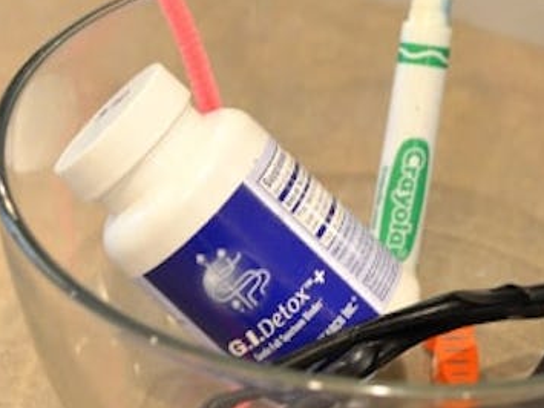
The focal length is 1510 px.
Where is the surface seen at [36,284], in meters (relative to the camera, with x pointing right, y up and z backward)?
(-0.07, -0.02, -0.42)

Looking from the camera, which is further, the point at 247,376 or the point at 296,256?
the point at 296,256

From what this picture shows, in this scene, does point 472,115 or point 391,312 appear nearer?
point 391,312

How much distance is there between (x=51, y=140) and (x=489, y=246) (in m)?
0.18

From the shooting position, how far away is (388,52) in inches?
25.2

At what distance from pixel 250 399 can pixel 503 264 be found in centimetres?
22

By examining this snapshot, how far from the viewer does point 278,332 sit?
1.50ft

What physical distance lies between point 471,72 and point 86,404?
0.93ft

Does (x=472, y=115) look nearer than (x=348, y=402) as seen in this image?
No

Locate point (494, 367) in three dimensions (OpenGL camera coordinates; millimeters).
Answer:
(76, -56, -514)

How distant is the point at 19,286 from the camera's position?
439mm

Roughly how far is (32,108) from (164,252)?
0.09m

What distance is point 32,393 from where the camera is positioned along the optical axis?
1.69 ft

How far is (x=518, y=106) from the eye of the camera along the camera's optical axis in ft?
2.13

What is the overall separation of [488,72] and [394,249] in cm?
14

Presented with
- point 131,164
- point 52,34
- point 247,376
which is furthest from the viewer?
point 52,34

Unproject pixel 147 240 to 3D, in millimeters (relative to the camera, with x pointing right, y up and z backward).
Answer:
(-36, -10, -441)

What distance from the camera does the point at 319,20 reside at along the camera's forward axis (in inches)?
25.6

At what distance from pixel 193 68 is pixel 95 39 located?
0.26ft

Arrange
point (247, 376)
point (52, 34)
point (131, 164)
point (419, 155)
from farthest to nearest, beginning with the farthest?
point (52, 34) → point (419, 155) → point (131, 164) → point (247, 376)

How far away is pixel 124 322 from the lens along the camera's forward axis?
0.39m

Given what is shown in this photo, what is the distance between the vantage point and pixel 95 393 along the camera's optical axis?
0.43 meters

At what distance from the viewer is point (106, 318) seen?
396mm
